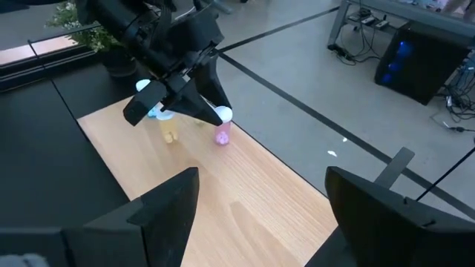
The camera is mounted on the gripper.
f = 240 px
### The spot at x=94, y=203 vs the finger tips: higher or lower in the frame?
Lower.

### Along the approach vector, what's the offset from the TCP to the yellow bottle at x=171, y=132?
Approximately 247 millimetres.

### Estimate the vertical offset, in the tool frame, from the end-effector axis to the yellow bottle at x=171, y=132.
70 millimetres down.

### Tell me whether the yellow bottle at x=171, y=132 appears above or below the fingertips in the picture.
Above.

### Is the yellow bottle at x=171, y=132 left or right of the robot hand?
Left.

